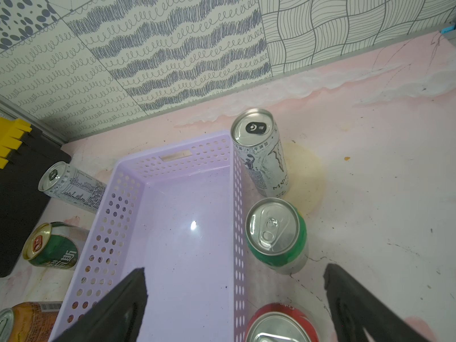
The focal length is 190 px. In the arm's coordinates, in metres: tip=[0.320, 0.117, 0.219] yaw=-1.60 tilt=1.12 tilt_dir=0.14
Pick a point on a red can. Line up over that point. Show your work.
Red can: pixel (279, 321)
Spot straight below the gripper: (285, 302)
Gap right in the picture ≈ 0.006 m (as if seen from straight overhead; perspective puts the point's pixel left of the landing spot)
Gap up in the picture ≈ -0.018 m
Picture right, in the arm's axes = (cos(yaw), sin(yaw)) = (cos(-1.60), sin(-1.60)) = (-0.029, -1.000)
Picture up, in the arm's axes = (-sin(yaw), cos(yaw)) = (1.000, -0.029)
Move = gap right · picture right + gap up · picture up = 0.006 · (-0.029, -1.000) + (-0.018) · (1.000, -0.029) = (-0.018, -0.005) m
New position = tip + move = (0.320, 0.117) + (-0.018, -0.005) = (0.302, 0.112) m
Length of the move = √((-0.018)² + (-0.005)²) = 0.019 m
Lined up before the move (within 0.02 m)? 0.019 < 0.02, so yes
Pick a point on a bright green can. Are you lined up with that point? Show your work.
Bright green can: pixel (55, 244)
Spot straight below the gripper: (285, 302)
Gap right in the picture ≈ -0.338 m
Gap up in the picture ≈ 0.069 m
Picture right, in the arm's axes = (cos(yaw), sin(yaw)) = (cos(-1.60), sin(-1.60)) = (-0.029, -1.000)
Picture up, in the arm's axes = (-sin(yaw), cos(yaw)) = (1.000, -0.029)
Move = gap right · picture right + gap up · picture up = -0.338 · (-0.029, -1.000) + 0.069 · (1.000, -0.029) = (0.079, 0.336) m
New position = tip + move = (0.320, 0.117) + (0.079, 0.336) = (0.399, 0.453) m
Length of the move = √(0.079² + 0.336²) = 0.345 m
Lined up (within 0.02 m)? 0.345 ≥ 0.02, so no
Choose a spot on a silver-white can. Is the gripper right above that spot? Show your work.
Silver-white can: pixel (254, 130)
Spot straight below the gripper: (285, 302)
Gap right in the picture ≈ 0.005 m (as if seen from straight overhead; perspective puts the point's pixel left of the landing spot)
Gap up in the picture ≈ 0.150 m
Picture right, in the arm's axes = (cos(yaw), sin(yaw)) = (cos(-1.60), sin(-1.60)) = (-0.029, -1.000)
Picture up, in the arm's axes = (-sin(yaw), cos(yaw)) = (1.000, -0.029)
Move = gap right · picture right + gap up · picture up = 0.005 · (-0.029, -1.000) + 0.150 · (1.000, -0.029) = (0.150, -0.009) m
New position = tip + move = (0.320, 0.117) + (0.150, -0.009) = (0.470, 0.108) m
Length of the move = √(0.150² + (-0.009)²) = 0.150 m
Lined up (within 0.02 m)? 0.150 ≥ 0.02, so no
